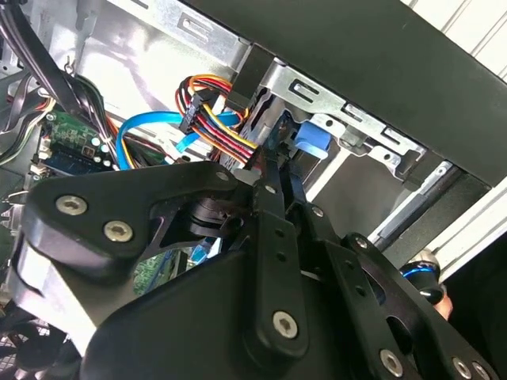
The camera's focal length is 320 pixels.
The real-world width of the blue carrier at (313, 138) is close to 16 mm.
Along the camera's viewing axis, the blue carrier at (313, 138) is 146 mm out.
